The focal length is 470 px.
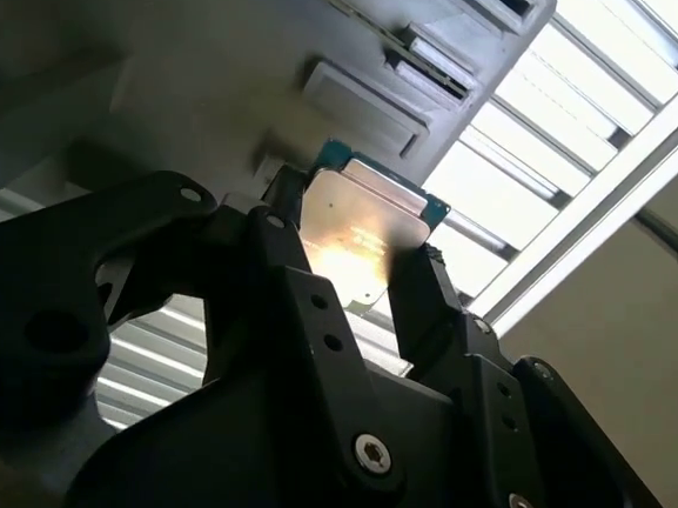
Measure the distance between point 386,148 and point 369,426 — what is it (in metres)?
0.17

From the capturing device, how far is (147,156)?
8.70 inches

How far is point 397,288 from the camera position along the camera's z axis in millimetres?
153

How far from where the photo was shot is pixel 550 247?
263 mm

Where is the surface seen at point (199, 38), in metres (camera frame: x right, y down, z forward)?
(-0.059, -0.091, 0.193)

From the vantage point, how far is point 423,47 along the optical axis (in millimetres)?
178

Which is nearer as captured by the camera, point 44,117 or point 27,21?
point 44,117

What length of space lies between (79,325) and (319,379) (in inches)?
1.37

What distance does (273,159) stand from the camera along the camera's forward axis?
0.702ft

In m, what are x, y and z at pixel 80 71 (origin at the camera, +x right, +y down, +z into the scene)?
(-0.096, -0.068, 0.170)

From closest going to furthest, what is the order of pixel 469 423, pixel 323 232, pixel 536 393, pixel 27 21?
pixel 469 423 → pixel 536 393 → pixel 323 232 → pixel 27 21

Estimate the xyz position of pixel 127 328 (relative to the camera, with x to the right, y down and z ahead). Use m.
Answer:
(-0.131, 0.046, 0.287)

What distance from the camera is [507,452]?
0.251ft

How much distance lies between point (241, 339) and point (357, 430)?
34mm

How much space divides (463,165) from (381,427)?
190 mm

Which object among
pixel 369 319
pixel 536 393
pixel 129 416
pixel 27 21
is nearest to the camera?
pixel 536 393

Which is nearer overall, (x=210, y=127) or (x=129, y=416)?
(x=210, y=127)

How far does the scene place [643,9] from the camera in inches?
7.78

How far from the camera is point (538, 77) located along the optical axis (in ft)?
0.69

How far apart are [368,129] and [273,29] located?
58 mm

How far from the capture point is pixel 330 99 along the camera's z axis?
198mm

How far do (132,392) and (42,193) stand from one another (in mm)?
153

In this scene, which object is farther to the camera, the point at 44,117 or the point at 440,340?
the point at 44,117
